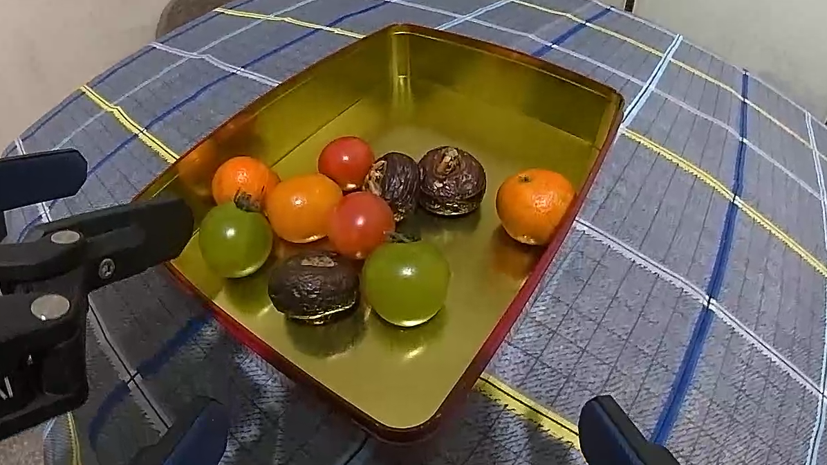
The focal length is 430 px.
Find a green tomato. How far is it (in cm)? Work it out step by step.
Pixel: (404, 279)
Edge pixels: (361, 283), (449, 283)
Span in pixels = 449 - 361 = 88 px
Real span ~ 3.6 cm
Distance from the camera = focal length * real span / span in pixels = 430 * 3.6 / 88 = 17.6 cm
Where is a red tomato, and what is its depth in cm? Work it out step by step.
Pixel: (361, 221)
Edge pixels: (337, 251), (380, 198)
Span in pixels = sqrt((380 - 337)**2 + (251 - 198)**2) = 68 px
Real span ~ 3.1 cm
Distance from the camera = focal length * real span / span in pixels = 430 * 3.1 / 68 = 19.6 cm
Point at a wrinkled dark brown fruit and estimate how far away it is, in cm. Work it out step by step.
Pixel: (453, 180)
Edge pixels: (452, 147), (452, 215)
Span in pixels = 215 - 147 = 68 px
Real span ~ 3.6 cm
Distance from the camera = focal length * real span / span in pixels = 430 * 3.6 / 68 = 22.8 cm
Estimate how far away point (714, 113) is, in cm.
30.0
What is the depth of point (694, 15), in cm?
57.9
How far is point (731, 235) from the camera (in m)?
0.214
